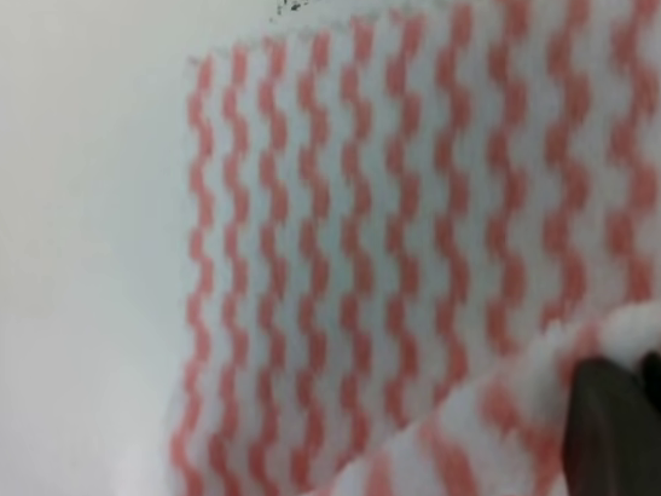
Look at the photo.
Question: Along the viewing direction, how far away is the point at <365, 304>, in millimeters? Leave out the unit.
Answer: 199

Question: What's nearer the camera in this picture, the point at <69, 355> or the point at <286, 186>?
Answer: point at <286, 186>

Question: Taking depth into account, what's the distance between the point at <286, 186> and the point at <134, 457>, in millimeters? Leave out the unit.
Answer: 103

